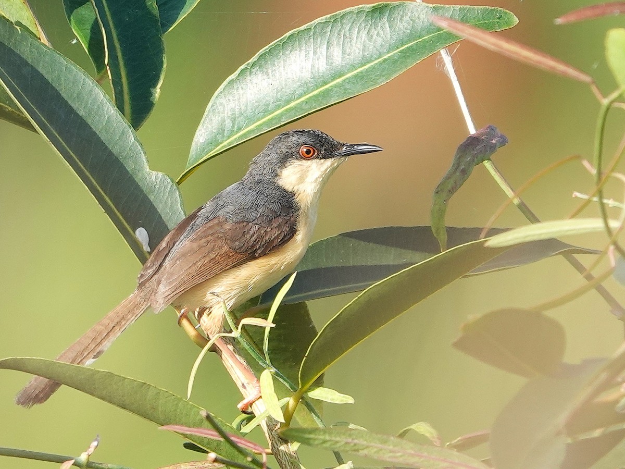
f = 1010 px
> Looking at this photo, what's the depth of the glossy green leaf located at (390, 259) (millimetres)? Format: JSON
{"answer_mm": 242}
> Depth reading at the spot at (118, 290) (millimetres)? Format: JSON
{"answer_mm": 449}
> How far is the glossy green leaf located at (390, 259) located from the small bird located at (225, 245) (millimetres)? Format: JSON
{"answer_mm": 76}
> What's the range from the camera to the small bird (millimetres)? Format: JSON
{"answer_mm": 303}
> Estimate the distance from the camera to the spot at (171, 352). Answer in millimetres. Format: JSON
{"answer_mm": 434}
> Which has the larger depth value, the spot at (409, 336) or the spot at (132, 389)? Format: JSON
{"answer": "spot at (409, 336)"}
